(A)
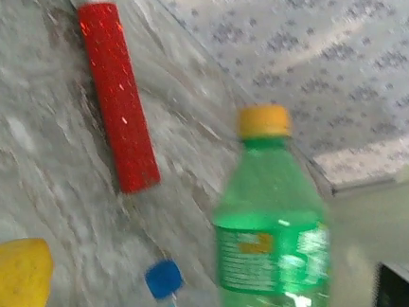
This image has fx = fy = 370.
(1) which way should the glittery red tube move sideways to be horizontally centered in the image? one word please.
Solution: Right
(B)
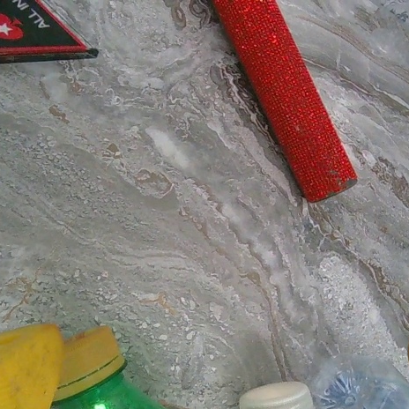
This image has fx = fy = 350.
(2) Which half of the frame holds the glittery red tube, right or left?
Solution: Right
